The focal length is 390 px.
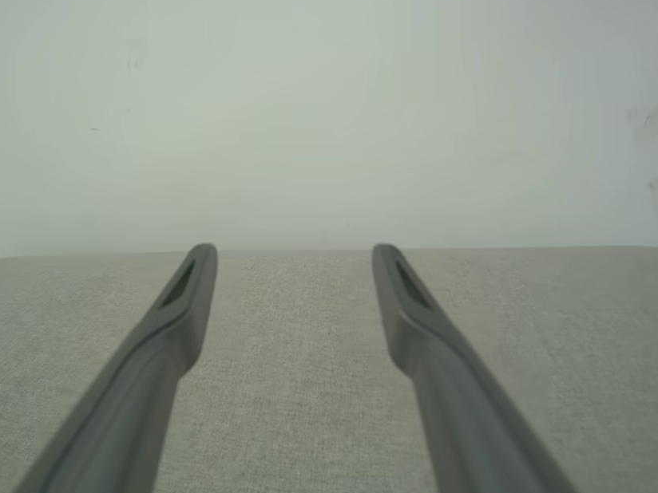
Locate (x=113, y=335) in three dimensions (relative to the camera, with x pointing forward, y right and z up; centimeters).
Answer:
(34.6, -20.0, -8.3)

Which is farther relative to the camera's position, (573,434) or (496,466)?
(573,434)

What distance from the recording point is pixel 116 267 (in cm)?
49.0

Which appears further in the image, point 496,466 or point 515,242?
point 515,242

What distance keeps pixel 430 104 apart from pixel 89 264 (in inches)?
20.69

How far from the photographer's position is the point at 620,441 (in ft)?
0.783

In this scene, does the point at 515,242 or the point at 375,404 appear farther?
the point at 515,242

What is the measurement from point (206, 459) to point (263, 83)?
0.501m

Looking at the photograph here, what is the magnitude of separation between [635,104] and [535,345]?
1.370 ft

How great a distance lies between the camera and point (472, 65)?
1.739 ft

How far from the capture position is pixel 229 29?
0.539 meters

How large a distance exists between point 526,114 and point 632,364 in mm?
373

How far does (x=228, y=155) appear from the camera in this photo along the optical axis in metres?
0.623

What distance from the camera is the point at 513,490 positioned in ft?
0.182

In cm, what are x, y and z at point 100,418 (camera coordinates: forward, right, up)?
(6.1, -3.8, -2.9)

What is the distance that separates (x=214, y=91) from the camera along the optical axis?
22.84 inches

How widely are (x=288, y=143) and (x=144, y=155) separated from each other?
10.14 inches

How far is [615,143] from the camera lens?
1.812 ft

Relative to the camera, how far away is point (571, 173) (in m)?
0.577

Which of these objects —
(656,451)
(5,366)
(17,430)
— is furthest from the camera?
(5,366)

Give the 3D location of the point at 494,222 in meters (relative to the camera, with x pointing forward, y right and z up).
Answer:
(0.623, 0.251, 0.038)

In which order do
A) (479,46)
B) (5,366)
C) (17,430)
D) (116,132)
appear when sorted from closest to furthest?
(17,430) → (5,366) → (479,46) → (116,132)

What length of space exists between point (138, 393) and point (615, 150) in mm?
665
